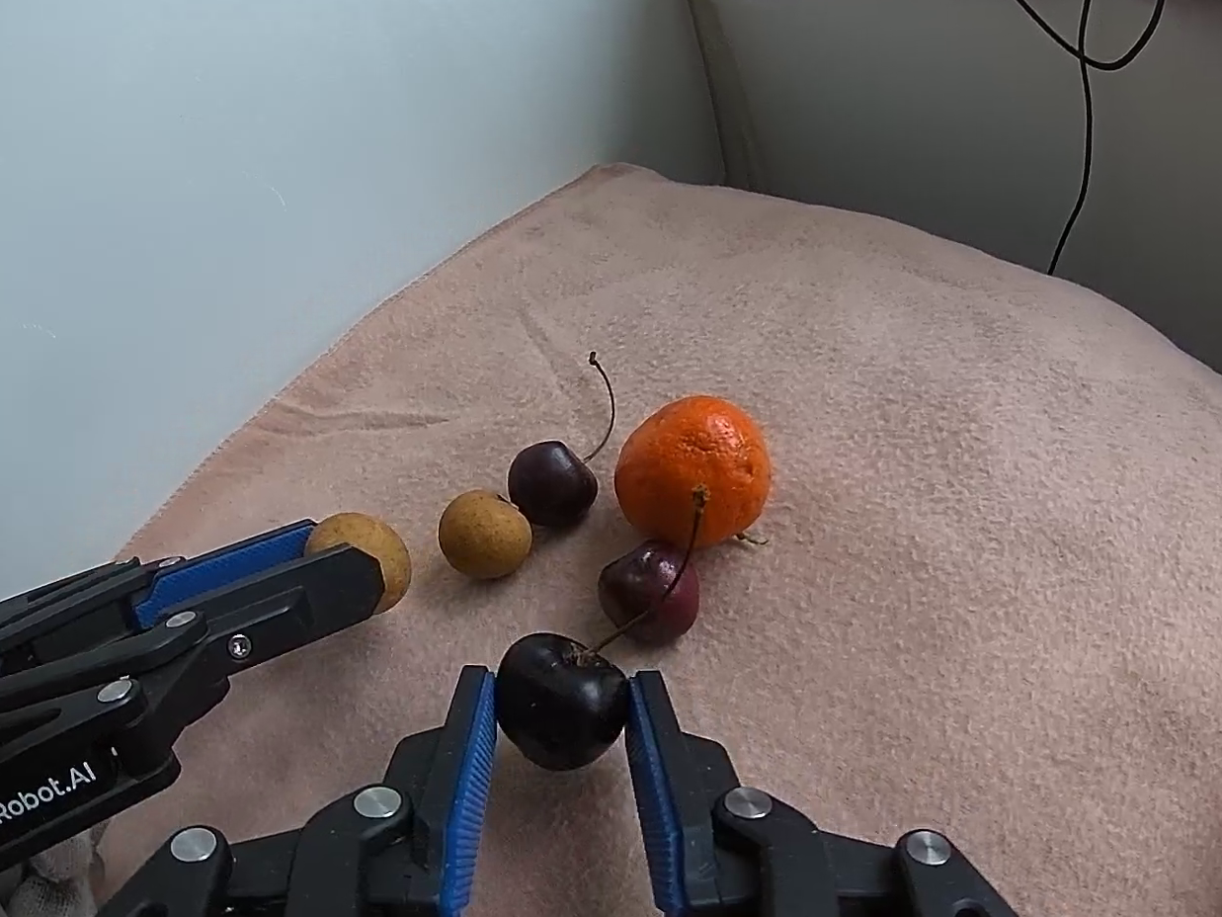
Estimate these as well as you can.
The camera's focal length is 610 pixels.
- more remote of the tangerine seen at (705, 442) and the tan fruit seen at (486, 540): the tan fruit
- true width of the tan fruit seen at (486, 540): 26 mm
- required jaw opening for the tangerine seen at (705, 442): 39 mm
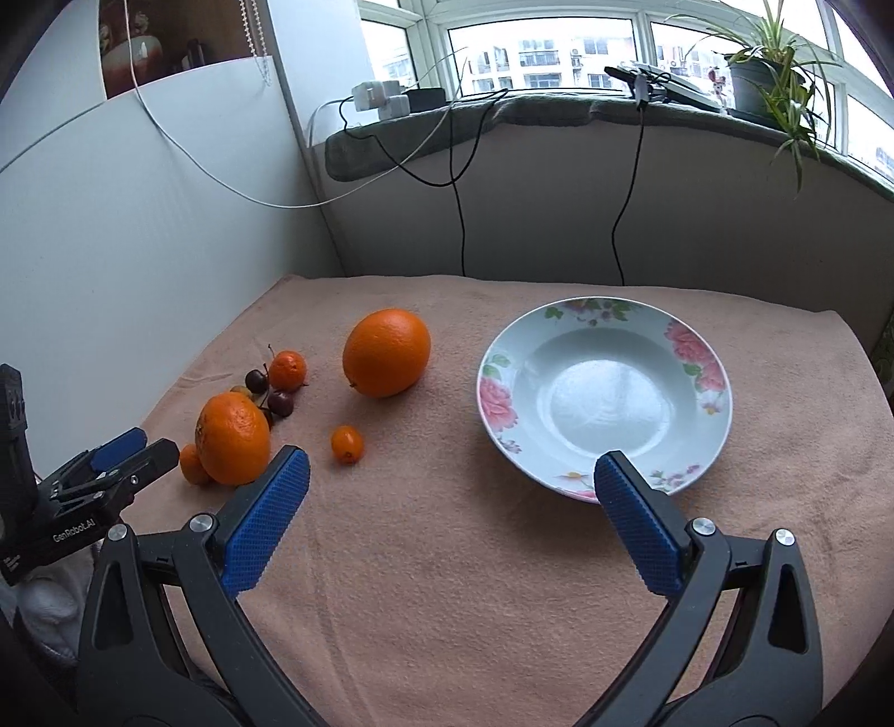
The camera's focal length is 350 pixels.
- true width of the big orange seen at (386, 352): 63 mm
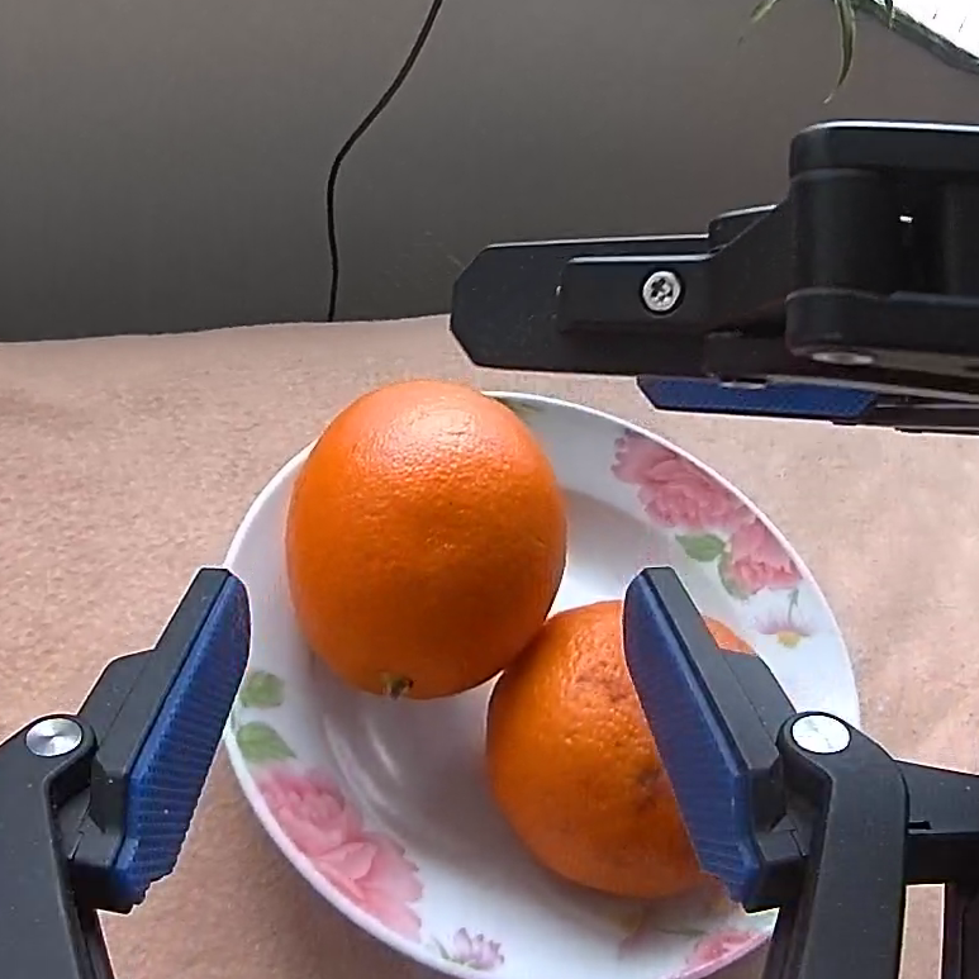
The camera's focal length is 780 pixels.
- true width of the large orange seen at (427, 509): 60 mm
